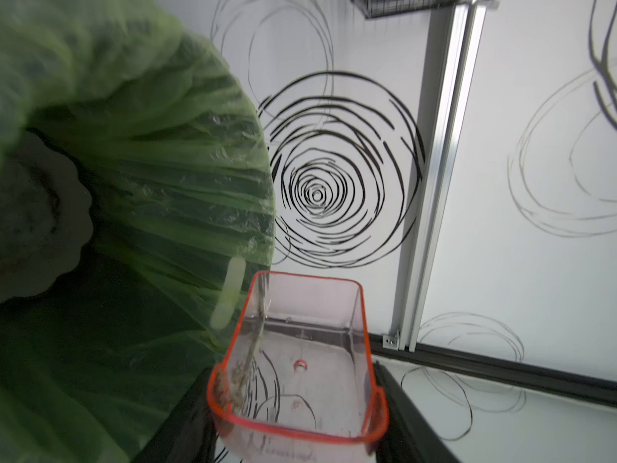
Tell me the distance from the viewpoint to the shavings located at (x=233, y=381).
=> ~9 centimetres
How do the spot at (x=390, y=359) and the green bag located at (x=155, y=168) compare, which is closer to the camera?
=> The green bag located at (x=155, y=168)
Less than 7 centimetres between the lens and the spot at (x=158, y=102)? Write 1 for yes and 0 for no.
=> 0
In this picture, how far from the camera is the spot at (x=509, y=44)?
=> ~30 centimetres
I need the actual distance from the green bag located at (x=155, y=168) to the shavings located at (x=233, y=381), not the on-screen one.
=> ~19 centimetres
